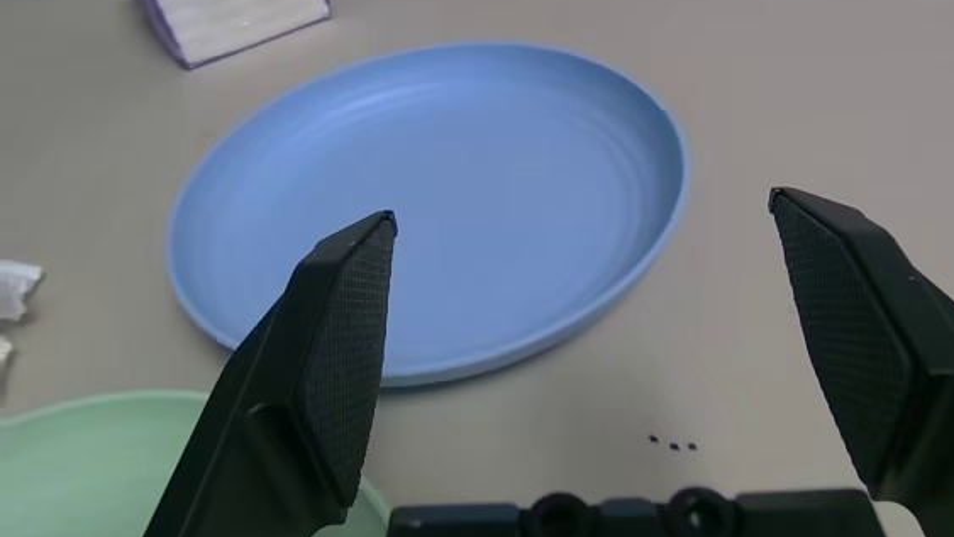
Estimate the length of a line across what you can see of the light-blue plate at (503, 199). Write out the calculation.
True size ≈ 18.8 cm
Opposite edges: (168, 271), (685, 161)
Size in the image = sqrt((685 - 168)^2 + (271 - 161)^2) = 529 px
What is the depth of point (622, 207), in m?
0.263
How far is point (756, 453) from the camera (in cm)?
19.3
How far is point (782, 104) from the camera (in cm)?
31.2
